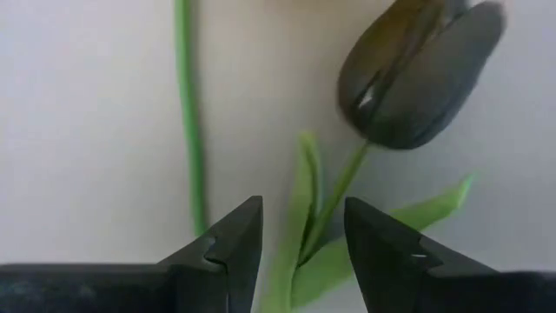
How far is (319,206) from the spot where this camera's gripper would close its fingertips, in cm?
1.1

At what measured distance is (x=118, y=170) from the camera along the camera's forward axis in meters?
0.127

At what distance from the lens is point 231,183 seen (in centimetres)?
12.1

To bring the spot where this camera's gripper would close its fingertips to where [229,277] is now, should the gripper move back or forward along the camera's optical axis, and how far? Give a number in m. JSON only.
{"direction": "back", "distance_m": 0.050}

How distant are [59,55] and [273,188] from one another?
0.103m

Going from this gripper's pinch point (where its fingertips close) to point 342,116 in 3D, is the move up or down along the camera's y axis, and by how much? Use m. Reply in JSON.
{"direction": "up", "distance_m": 0.034}

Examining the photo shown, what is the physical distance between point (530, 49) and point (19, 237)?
9.47 inches

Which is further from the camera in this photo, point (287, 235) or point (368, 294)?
point (287, 235)

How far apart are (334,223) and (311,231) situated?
11 millimetres

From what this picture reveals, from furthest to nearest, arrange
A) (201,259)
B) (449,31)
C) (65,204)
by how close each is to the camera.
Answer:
1. (65,204)
2. (449,31)
3. (201,259)

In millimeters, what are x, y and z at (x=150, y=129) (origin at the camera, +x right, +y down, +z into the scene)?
(-54, -12, 119)

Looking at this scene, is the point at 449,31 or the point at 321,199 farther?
the point at 321,199

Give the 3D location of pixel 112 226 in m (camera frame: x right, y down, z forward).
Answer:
(-0.082, 0.034, 0.138)

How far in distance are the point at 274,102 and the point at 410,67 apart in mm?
48

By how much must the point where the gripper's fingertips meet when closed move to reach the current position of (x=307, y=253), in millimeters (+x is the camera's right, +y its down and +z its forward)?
(2, 24, 16)

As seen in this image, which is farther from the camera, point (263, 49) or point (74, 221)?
point (74, 221)

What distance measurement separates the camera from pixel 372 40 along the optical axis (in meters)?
0.090

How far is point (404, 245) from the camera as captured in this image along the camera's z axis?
68 mm

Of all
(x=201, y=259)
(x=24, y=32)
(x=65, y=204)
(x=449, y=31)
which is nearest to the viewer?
(x=201, y=259)

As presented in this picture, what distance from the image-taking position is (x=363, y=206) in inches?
3.75

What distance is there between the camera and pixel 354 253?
0.094 metres

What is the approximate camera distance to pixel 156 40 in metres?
0.106

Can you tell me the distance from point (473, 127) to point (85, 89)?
153 mm

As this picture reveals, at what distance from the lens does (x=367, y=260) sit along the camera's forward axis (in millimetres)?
85

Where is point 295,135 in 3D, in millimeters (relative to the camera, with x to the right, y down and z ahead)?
(7, -9, 110)

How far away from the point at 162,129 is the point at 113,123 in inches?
0.90

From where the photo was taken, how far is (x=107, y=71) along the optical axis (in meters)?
0.113
